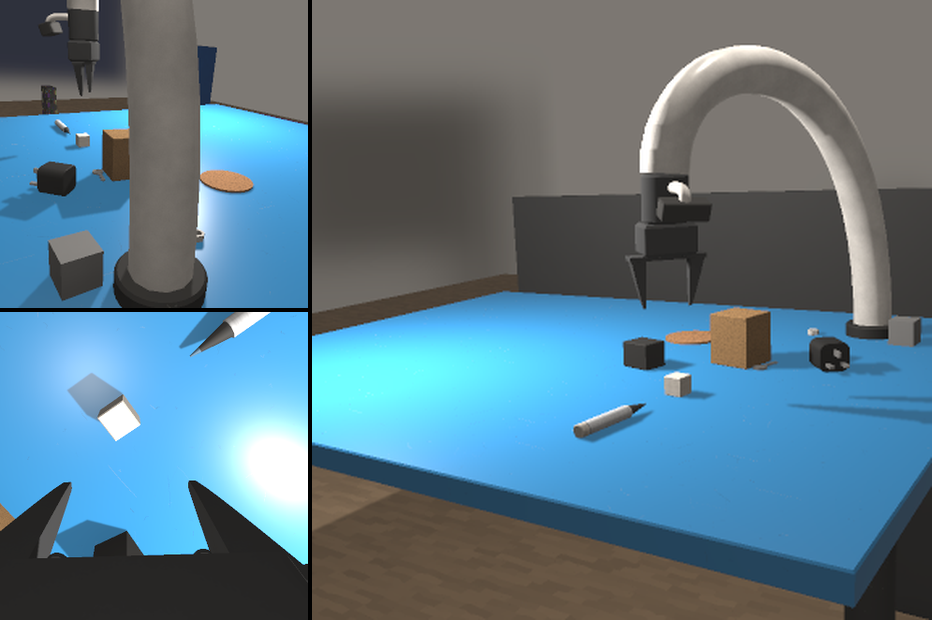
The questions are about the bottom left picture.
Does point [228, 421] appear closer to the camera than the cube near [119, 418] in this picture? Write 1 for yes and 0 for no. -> 0
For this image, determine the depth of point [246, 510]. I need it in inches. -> 11.7 in
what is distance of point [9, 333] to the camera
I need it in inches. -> 7.7 in
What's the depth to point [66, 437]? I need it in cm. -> 24.1 cm
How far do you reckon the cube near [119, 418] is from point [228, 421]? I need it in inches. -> 4.1 in
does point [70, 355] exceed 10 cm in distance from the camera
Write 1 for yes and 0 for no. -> 1
